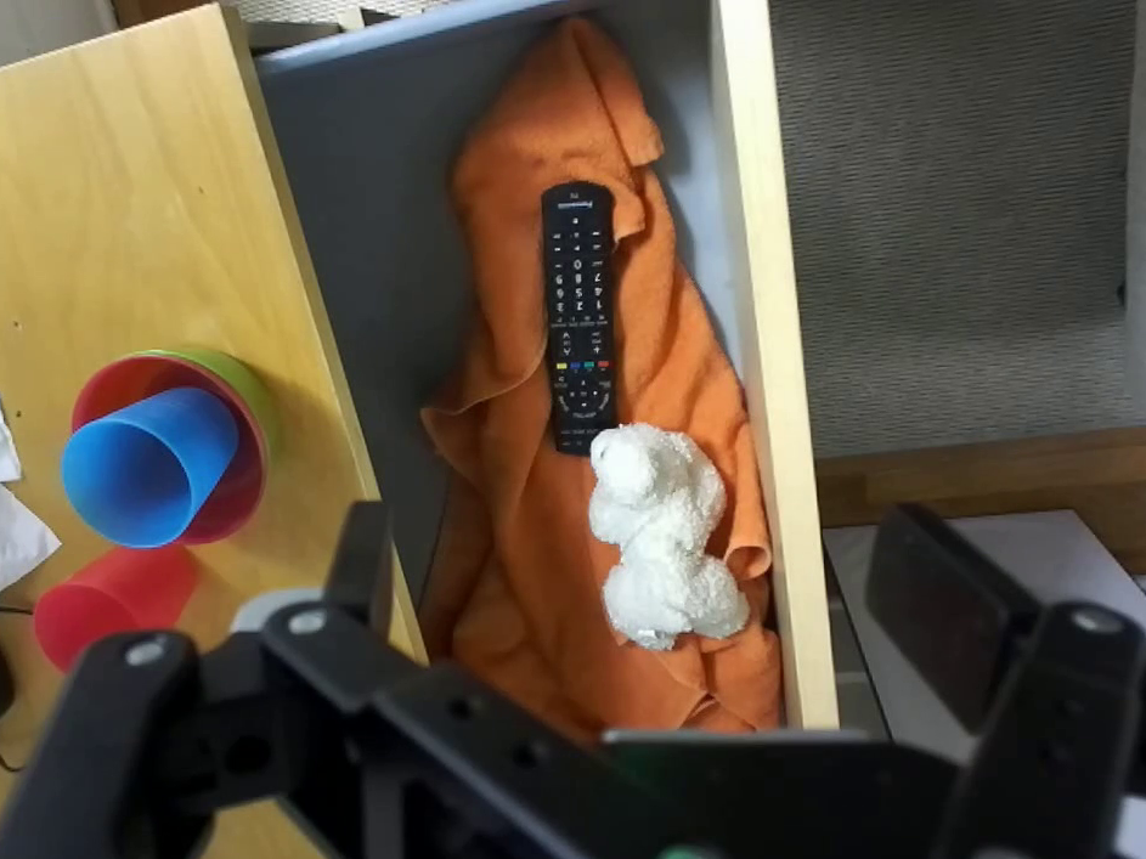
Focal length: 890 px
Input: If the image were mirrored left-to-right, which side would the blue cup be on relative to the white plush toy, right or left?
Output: right
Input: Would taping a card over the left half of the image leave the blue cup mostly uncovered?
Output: no
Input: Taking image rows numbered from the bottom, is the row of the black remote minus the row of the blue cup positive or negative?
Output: positive
